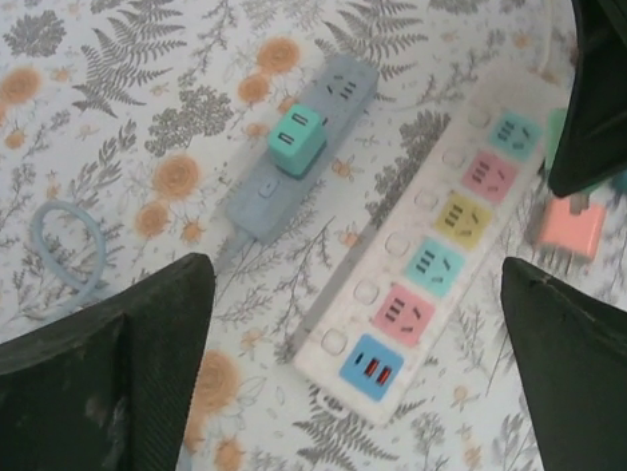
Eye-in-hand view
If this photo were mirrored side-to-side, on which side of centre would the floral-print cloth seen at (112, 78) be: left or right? right
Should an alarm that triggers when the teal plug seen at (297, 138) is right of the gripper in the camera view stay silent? yes
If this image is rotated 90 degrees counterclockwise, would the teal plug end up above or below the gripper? below
